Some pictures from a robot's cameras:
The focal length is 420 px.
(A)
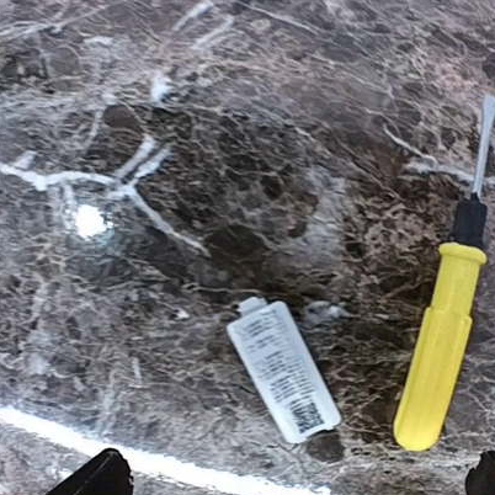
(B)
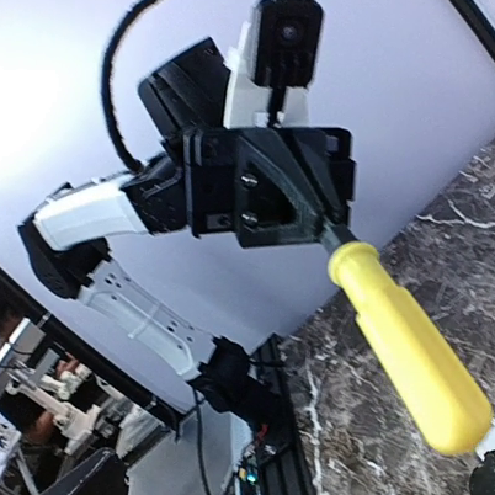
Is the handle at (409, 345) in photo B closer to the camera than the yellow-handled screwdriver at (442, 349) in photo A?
yes
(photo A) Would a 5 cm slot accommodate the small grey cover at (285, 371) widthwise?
yes
